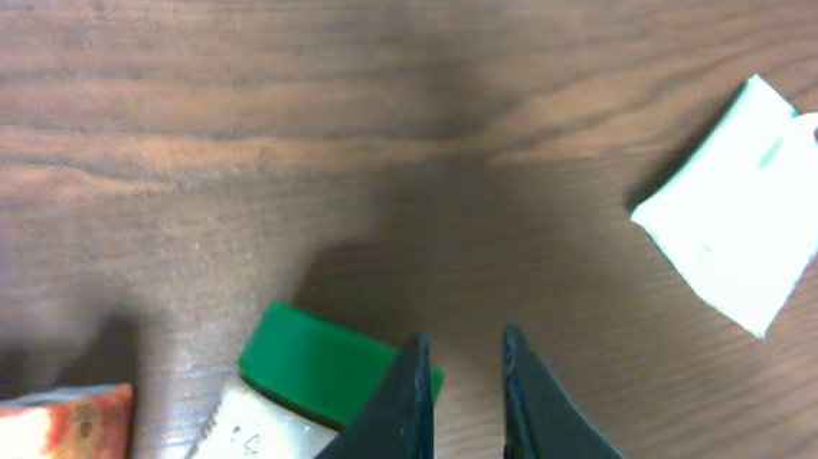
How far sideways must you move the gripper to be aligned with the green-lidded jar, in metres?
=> Left by 0.04 meters.
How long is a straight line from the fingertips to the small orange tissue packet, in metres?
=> About 0.12 meters.
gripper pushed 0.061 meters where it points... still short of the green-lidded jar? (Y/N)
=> N.
